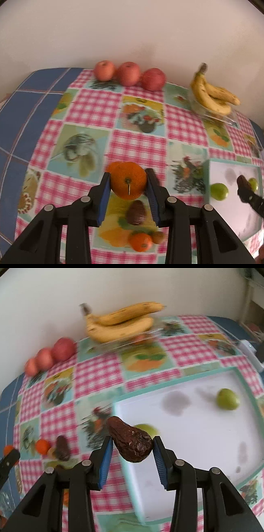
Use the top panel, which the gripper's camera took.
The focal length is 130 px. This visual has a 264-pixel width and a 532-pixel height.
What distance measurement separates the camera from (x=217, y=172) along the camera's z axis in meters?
0.250

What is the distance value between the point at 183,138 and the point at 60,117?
30.9 cm

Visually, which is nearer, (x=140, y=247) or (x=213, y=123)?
(x=140, y=247)

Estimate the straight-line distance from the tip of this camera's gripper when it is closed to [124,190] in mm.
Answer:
29

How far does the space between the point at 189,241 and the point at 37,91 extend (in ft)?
1.626

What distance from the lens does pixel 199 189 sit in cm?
22.6

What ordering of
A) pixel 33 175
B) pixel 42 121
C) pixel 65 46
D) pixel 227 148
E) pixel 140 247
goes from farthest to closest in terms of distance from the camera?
pixel 65 46, pixel 227 148, pixel 42 121, pixel 33 175, pixel 140 247

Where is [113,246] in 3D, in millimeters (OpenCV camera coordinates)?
(-29, 197, 147)

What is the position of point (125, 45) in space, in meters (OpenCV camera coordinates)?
(-0.019, -0.291, 0.345)

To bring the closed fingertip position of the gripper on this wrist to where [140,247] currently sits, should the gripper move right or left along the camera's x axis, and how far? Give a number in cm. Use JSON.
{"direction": "right", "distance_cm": 2.1}

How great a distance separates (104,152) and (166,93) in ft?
0.905

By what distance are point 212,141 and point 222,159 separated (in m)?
0.070

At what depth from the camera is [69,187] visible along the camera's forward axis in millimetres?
194

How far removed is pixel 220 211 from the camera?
195 millimetres

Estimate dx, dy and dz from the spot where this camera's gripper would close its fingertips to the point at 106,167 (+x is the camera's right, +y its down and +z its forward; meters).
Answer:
(-0.043, 0.021, 0.102)

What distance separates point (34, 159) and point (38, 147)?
0.030m

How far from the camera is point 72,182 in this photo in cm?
20.1

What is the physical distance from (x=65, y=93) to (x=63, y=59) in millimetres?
210

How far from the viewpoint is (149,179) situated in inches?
3.90

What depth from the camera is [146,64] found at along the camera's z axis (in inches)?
15.40

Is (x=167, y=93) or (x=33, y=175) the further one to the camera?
(x=167, y=93)

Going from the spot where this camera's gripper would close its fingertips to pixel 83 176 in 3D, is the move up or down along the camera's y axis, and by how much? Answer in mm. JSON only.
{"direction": "down", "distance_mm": 37}

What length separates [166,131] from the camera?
11.49 inches

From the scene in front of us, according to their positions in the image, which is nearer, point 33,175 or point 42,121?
point 33,175

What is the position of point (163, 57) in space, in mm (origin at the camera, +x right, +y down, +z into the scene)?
(108, -254, 362)

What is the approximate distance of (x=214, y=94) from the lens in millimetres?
310

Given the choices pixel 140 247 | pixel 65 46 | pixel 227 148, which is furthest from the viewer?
pixel 65 46
